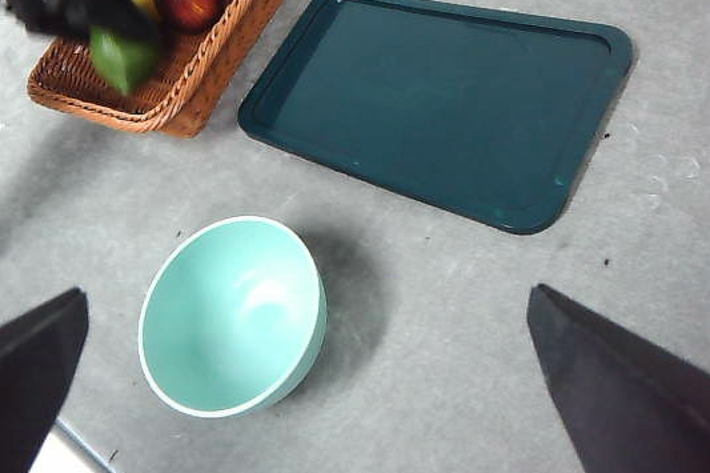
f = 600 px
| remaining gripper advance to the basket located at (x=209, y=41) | 378 mm |
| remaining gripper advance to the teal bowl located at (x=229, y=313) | 239 mm |
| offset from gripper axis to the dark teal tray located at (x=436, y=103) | right: 93 mm / down: 46 mm |
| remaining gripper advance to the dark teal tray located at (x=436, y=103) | 317 mm |
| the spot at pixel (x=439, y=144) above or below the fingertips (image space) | above |
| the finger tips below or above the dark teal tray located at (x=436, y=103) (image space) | below |
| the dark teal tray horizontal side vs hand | right |
